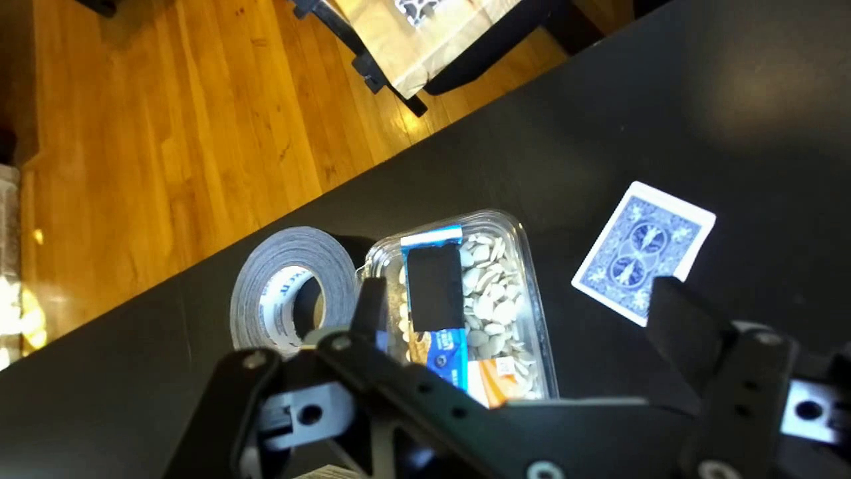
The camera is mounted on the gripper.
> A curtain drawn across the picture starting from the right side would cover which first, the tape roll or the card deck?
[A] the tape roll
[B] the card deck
B
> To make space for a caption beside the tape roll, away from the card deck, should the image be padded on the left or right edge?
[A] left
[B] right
A
